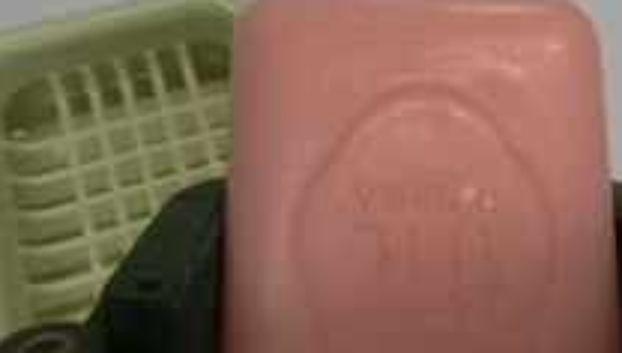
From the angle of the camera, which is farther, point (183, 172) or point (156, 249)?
point (183, 172)

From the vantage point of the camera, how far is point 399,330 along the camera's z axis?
7.7 cm

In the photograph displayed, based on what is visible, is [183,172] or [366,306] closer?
[366,306]

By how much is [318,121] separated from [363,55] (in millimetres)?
10

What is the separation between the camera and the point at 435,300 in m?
0.08

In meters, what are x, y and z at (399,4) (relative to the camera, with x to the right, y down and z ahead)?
(0.012, -0.022, 0.084)

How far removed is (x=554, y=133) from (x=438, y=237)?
2.0cm

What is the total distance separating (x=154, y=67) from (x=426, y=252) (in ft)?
0.41

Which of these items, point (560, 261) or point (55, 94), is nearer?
point (560, 261)

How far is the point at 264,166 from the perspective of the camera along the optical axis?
81mm

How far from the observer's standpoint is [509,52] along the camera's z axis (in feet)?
0.27

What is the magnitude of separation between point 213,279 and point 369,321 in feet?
0.07

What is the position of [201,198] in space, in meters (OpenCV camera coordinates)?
(-0.015, 0.003, 0.091)

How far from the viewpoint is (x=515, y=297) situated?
0.08 meters

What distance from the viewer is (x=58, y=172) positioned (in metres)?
0.17

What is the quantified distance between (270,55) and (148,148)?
0.326 feet

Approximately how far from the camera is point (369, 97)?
81mm

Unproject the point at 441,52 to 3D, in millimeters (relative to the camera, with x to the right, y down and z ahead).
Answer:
(17, -16, 82)

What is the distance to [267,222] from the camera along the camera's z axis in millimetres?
80

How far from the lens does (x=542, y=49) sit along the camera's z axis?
8.2 centimetres
